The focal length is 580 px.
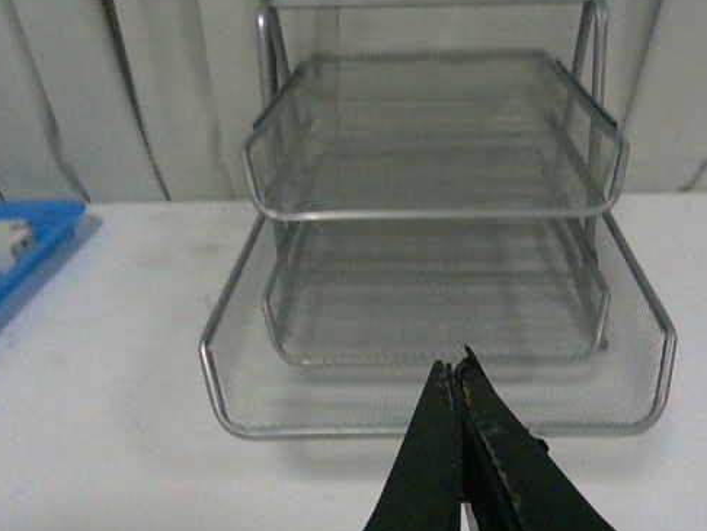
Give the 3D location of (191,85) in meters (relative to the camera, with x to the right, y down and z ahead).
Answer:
(-0.189, -0.211, 0.675)

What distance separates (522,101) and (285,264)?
0.35 metres

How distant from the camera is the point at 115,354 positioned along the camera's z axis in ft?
1.73

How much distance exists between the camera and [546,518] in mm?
64

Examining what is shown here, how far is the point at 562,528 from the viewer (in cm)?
6.3

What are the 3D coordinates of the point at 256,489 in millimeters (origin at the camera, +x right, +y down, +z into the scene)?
(-65, 151, 399)

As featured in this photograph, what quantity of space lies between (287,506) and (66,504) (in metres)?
0.15

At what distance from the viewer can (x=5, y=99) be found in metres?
0.70

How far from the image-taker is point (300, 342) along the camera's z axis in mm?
516

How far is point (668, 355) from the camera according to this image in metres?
0.30

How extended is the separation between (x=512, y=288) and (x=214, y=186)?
406 millimetres

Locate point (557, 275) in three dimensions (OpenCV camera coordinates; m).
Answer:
(0.207, 0.010, 0.577)

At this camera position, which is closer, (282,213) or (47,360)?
(282,213)

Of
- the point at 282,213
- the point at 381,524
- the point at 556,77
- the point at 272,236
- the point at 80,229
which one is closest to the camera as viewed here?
the point at 381,524

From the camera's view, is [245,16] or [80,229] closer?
[245,16]

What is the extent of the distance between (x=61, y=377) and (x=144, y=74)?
35.2 cm

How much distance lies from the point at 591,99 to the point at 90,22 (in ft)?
1.75

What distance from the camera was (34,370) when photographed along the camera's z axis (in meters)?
0.51

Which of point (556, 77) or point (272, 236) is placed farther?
point (556, 77)

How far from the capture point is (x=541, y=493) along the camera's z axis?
0.222 ft

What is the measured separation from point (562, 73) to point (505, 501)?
1.820 ft

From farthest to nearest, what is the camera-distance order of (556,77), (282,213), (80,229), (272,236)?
(80,229)
(556,77)
(272,236)
(282,213)

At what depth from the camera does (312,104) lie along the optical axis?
0.66 meters
